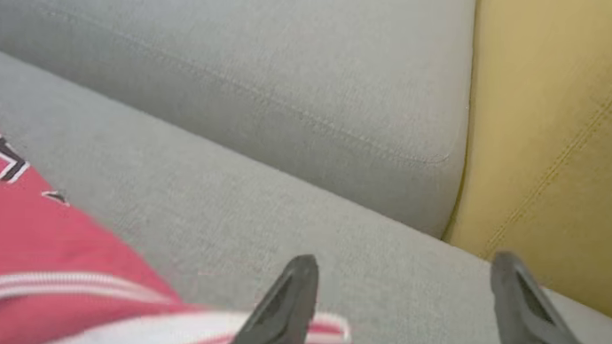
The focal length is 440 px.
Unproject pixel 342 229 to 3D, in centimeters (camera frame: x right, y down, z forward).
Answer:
(2.5, 3.9, 29.7)

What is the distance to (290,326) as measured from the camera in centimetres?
8.8

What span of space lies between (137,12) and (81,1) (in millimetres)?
52

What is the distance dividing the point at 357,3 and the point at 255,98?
0.326 metres

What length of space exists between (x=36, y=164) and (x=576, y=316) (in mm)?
375

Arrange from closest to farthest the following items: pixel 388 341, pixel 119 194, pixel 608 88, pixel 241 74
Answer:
pixel 388 341 < pixel 119 194 < pixel 608 88 < pixel 241 74

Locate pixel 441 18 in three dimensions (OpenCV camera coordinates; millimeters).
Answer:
(241, -274, 787)

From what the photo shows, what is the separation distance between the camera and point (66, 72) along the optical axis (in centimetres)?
48.6

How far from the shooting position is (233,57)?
487mm

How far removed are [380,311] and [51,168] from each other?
20.1cm

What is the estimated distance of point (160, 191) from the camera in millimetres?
283

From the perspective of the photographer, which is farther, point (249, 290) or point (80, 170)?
point (80, 170)

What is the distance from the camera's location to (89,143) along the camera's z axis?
30.3cm

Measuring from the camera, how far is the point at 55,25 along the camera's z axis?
0.487 meters

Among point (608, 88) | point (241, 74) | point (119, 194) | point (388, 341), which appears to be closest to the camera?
point (388, 341)

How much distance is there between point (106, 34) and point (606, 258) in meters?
0.516

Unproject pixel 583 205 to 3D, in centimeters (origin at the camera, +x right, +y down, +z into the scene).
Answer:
(23.7, 2.6, 33.9)

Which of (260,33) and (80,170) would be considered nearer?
(80,170)

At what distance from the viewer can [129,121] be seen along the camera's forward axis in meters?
0.333

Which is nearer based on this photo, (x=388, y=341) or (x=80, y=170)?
(x=388, y=341)

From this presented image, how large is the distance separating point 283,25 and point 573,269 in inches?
16.71

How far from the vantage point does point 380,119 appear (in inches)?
18.58

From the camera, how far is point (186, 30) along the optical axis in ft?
1.637
